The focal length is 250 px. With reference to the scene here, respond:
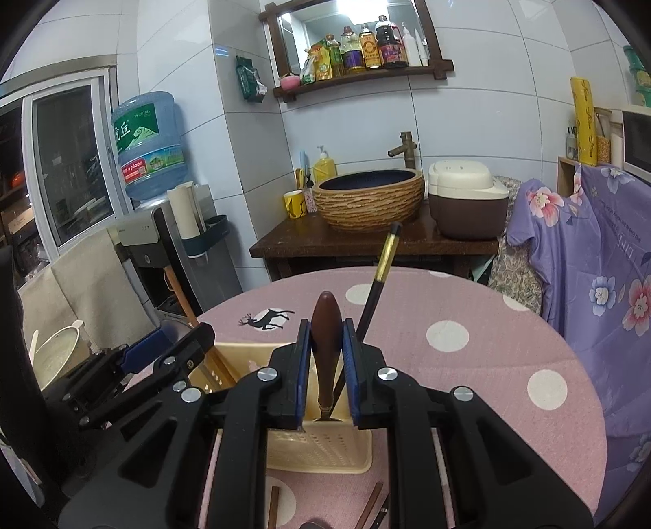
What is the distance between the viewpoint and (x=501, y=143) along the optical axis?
77.5cm

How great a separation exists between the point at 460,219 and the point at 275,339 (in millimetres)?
510

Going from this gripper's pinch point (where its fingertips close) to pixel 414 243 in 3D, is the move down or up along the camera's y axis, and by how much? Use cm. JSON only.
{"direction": "up", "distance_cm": 9.0}

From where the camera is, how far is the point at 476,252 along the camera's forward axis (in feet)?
1.95

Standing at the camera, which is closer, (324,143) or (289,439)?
(289,439)

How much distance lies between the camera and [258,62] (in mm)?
801

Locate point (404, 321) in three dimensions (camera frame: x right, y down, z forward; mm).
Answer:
(133, 98, 400)

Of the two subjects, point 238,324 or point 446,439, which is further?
point 238,324

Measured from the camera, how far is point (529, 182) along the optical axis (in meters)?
0.55

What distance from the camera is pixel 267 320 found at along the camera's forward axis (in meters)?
0.47

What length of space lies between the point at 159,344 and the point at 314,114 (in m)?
1.10

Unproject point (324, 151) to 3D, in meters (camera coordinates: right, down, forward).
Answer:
(-0.009, -0.488, 1.017)

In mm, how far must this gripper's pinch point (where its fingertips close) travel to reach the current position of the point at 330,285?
412

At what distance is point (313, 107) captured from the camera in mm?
959

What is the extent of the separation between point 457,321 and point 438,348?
0.230 ft

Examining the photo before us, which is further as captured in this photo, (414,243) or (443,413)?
(414,243)

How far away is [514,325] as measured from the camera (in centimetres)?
31.7

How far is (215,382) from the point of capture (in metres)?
0.19

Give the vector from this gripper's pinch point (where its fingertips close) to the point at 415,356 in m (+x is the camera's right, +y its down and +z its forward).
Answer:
(0.129, 0.099, 0.200)

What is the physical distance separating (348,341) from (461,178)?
22.24 inches

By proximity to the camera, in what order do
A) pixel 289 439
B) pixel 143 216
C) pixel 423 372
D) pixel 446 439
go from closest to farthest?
pixel 446 439
pixel 289 439
pixel 423 372
pixel 143 216

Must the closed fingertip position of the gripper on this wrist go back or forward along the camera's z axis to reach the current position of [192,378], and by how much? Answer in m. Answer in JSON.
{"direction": "forward", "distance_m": 0.039}

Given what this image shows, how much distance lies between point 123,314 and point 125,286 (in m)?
0.12

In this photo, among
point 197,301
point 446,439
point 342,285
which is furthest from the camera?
point 197,301

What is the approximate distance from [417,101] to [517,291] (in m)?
0.80

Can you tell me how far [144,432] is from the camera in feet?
0.14

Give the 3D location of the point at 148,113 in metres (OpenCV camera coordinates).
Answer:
(-0.588, -0.495, 0.560)
